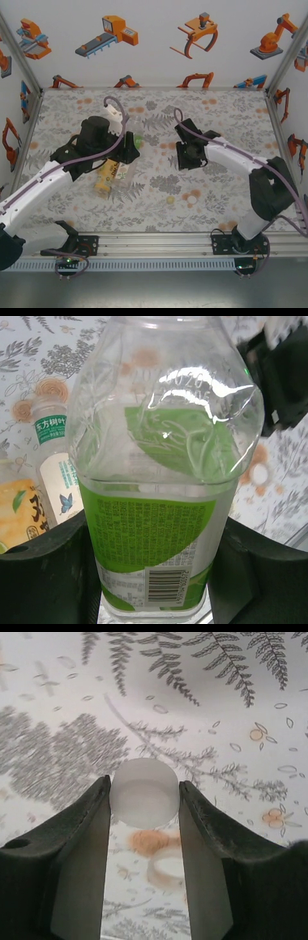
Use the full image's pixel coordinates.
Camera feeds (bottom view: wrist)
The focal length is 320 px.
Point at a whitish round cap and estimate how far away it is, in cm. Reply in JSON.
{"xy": [144, 786], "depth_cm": 13.7}
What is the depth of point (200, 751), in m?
0.20
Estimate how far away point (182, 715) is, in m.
0.19
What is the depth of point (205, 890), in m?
0.08
